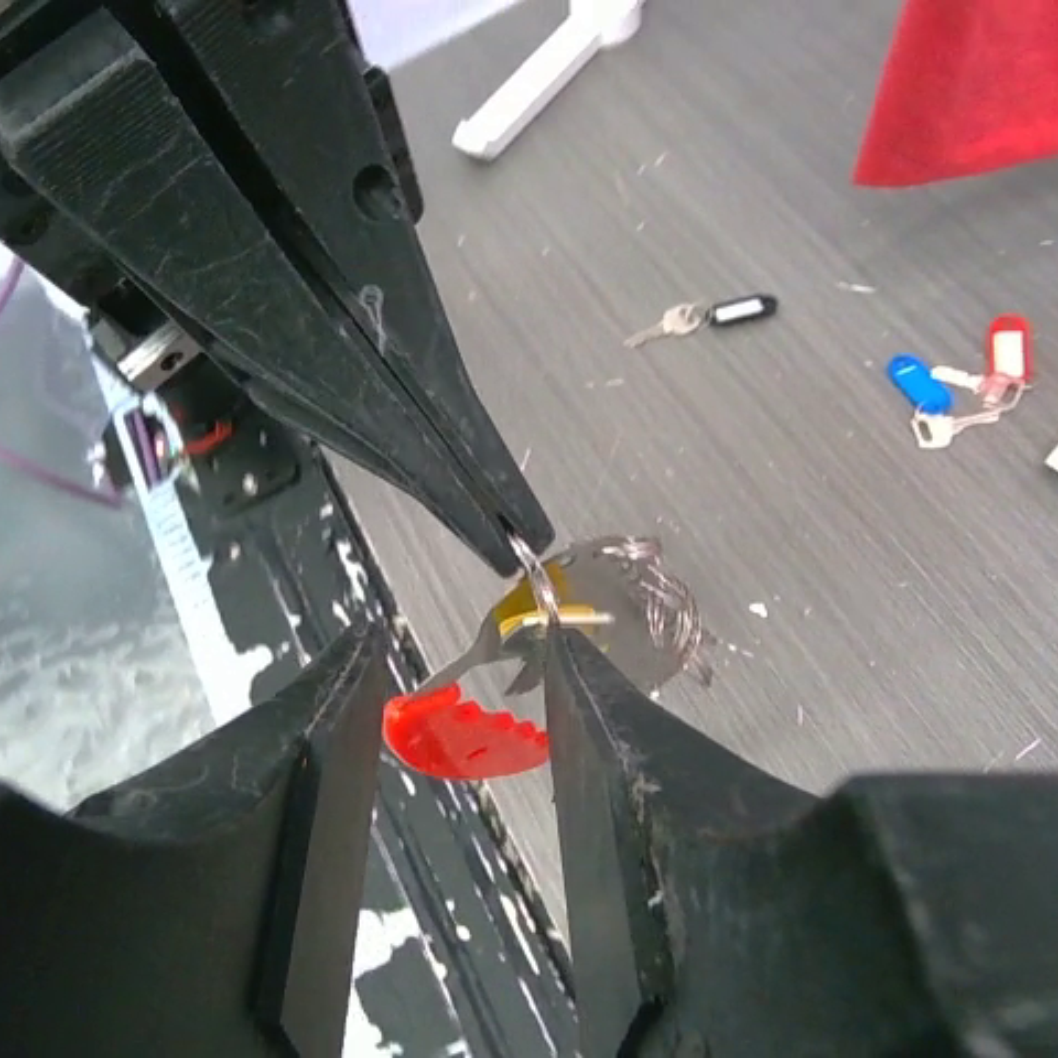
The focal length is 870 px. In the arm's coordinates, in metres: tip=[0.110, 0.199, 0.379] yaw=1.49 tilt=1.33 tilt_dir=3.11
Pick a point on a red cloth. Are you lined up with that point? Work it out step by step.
Red cloth: pixel (995, 82)
Going straight down, the gripper lands at: (608, 858)
Offset right in the picture ≈ 0.217 m
Offset up in the picture ≈ 0.323 m
Picture right, in the arm's axes = (cos(yaw), sin(yaw)) = (cos(1.49), sin(1.49)) = (0.081, 0.997)
Picture up, in the arm's axes = (-sin(yaw), cos(yaw)) = (-0.997, 0.081)
Move = offset right · picture right + offset up · picture up = 0.217 · (0.081, 0.997) + 0.323 · (-0.997, 0.081) = (-0.304, 0.243) m
Target = tip + move = (0.110, 0.199) + (-0.304, 0.243) = (-0.194, 0.442) m
Distance to move = √((-0.304)² + 0.243²) = 0.389 m
Lined up (within 0.02 m)? 0.389 ≥ 0.02, so no
